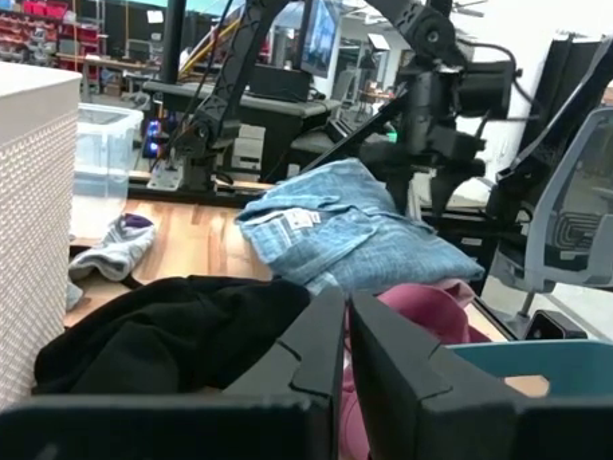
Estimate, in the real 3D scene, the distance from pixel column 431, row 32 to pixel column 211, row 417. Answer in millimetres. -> 599 millimetres.
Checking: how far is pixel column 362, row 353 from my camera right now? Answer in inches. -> 3.6 inches.
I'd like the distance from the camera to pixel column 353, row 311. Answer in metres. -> 0.098 metres.
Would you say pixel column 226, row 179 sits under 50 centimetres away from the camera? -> Nope.
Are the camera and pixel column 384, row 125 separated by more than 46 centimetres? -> Yep.
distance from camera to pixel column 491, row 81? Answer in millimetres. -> 533 millimetres.
